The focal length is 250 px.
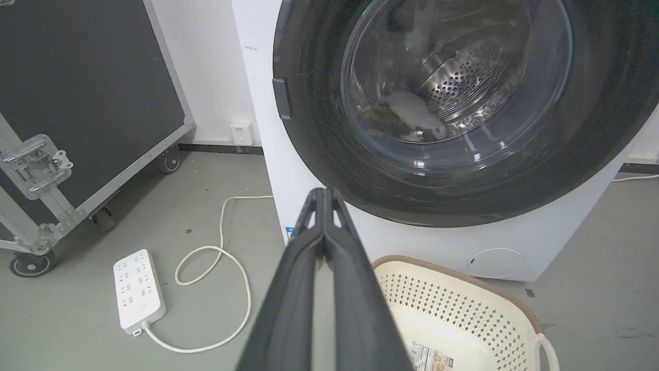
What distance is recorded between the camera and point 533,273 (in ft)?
1.815

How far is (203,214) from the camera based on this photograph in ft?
2.940

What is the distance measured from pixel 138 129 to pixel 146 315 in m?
0.632

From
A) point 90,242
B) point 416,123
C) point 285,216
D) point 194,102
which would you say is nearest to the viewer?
point 416,123

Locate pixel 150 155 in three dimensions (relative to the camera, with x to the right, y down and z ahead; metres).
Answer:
(-0.668, -0.088, 0.937)

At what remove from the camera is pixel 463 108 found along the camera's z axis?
39.9cm

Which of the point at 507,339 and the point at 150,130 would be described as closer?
the point at 507,339

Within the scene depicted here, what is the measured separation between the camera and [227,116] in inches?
44.08

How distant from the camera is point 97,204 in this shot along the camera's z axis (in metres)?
0.741

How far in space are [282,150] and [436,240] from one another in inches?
14.91

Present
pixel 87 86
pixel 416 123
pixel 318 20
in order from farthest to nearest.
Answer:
pixel 87 86 → pixel 416 123 → pixel 318 20

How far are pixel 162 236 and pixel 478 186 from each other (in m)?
0.910

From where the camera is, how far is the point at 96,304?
0.636 meters

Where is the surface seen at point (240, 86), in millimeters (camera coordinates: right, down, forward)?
(-351, -378, 1018)

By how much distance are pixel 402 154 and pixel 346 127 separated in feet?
0.389

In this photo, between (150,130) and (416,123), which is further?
(150,130)

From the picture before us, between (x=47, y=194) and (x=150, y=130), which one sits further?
(x=150, y=130)

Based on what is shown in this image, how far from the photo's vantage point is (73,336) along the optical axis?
1.859 feet

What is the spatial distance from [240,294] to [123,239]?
504mm

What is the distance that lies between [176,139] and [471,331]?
47.00 inches

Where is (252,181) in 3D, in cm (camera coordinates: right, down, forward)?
(-30.8, 1.0, 103.1)

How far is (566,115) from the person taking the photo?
32.1cm

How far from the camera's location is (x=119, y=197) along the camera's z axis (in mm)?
1010
